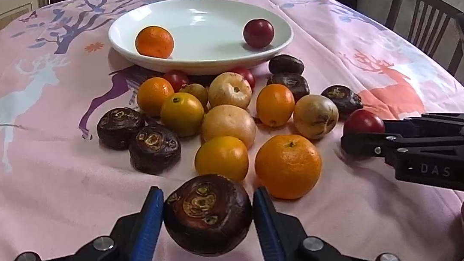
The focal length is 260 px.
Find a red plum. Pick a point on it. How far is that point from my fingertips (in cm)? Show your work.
Where the fingertips would meet: at (206, 198), depth ~ 13.1 cm
Red plum: at (258, 32), depth ~ 32.2 cm
Forward = object depth - fingertip depth = 32.2 - 13.1 = 19.1 cm
Right of the fingertips ~ 6.7 cm
Down from the fingertips ~ -16.0 cm
Distance = sqrt(forward**2 + right**2 + down**2) = sqrt(19.1**2 + 6.7**2 + (-16.0)**2) = 25.8 cm
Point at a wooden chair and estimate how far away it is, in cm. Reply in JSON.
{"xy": [421, 27], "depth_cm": 69.1}
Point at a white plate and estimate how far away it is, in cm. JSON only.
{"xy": [211, 61], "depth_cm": 25.5}
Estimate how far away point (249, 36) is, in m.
0.33
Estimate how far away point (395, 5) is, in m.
0.75
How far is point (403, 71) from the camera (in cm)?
32.6
